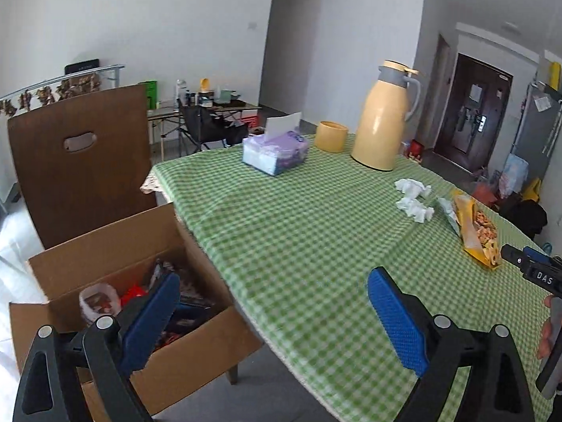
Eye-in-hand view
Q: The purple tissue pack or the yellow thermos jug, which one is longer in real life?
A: the yellow thermos jug
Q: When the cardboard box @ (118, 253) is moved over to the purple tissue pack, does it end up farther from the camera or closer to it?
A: farther
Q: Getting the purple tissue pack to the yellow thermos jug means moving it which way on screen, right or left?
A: right
